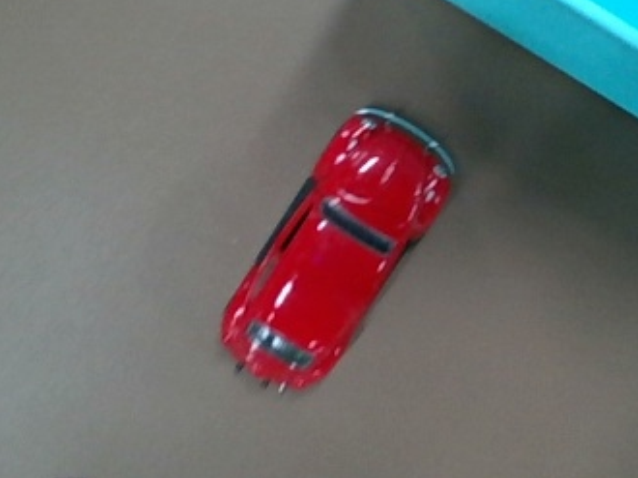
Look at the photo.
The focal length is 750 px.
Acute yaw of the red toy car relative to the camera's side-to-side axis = 56°
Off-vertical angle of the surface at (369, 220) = 81°
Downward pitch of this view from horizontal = 83°
